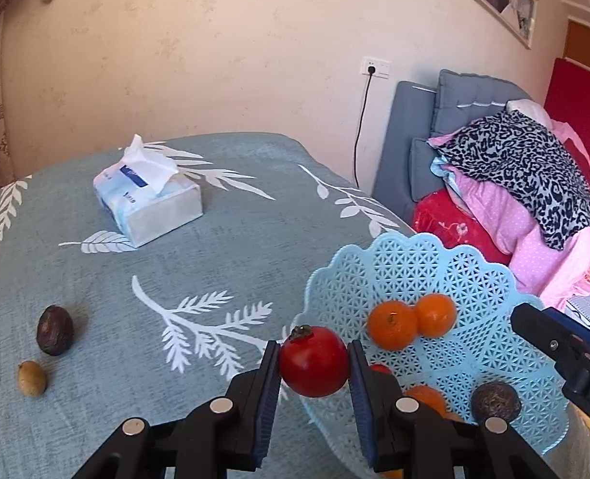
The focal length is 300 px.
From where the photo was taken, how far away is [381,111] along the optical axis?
139.6cm

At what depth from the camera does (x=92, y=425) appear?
136 millimetres

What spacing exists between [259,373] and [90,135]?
3.594 feet

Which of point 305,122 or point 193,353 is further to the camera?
point 305,122

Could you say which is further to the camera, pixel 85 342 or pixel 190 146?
pixel 190 146

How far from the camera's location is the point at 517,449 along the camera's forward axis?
4.2 cm

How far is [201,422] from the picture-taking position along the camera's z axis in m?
0.066

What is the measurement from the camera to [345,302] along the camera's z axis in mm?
221

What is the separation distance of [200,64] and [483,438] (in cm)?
115.1

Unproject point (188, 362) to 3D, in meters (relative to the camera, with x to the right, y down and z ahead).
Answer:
(-0.078, 0.086, 0.190)

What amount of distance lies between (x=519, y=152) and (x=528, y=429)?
1.391 metres

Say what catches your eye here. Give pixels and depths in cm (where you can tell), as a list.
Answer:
- red tomato-like fruit (314, 361): 10.3 cm
- leaf-patterned tablecloth (172, 269): 25.9 cm
- light blue lattice basket (436, 265): 24.4 cm
- small brown fruit (31, 377)
- tissue box (149, 200): 26.9 cm
- dark passion fruit (496, 400): 14.9 cm

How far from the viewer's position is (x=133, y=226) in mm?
263

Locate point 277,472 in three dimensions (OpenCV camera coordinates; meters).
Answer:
(-0.013, 0.137, 0.136)

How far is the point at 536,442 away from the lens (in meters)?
0.110

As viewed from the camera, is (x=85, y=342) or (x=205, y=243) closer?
(x=85, y=342)

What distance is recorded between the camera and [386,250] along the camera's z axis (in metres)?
0.240

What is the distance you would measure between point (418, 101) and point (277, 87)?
0.748 meters
